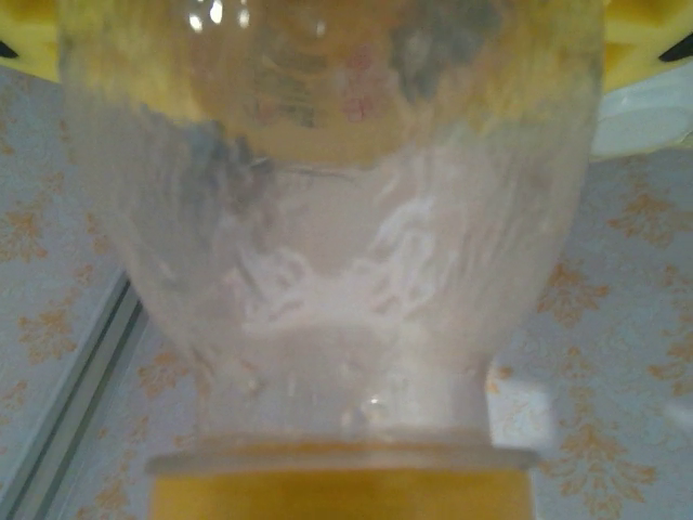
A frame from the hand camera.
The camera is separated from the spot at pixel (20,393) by 36.0 cm.
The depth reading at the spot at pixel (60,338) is 39.6 cm.
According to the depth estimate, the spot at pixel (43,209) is 39.3 cm from the camera.
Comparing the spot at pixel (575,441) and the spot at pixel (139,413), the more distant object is the spot at pixel (139,413).
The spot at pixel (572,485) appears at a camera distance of 24.9 cm.
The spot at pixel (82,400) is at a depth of 38.7 cm.
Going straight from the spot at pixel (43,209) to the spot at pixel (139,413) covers 21.0 cm.
